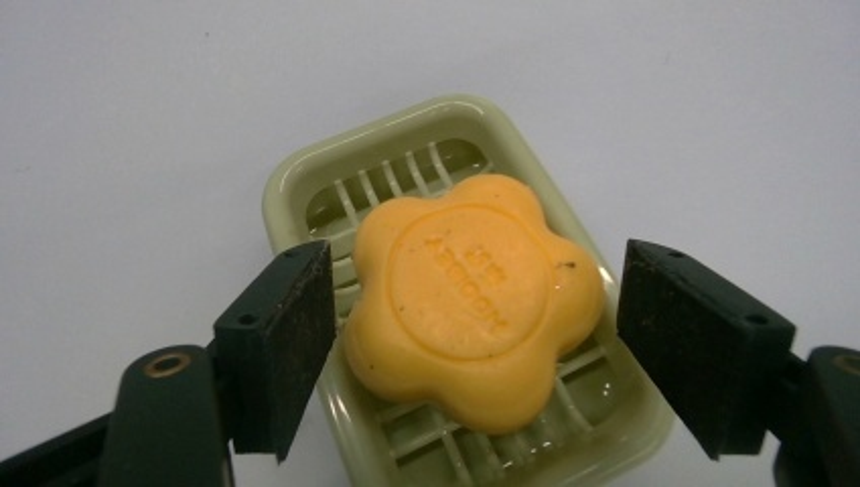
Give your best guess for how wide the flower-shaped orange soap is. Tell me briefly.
60 mm wide.
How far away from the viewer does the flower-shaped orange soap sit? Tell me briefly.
100 mm from the camera.
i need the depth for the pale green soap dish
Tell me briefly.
Close to 157 mm.
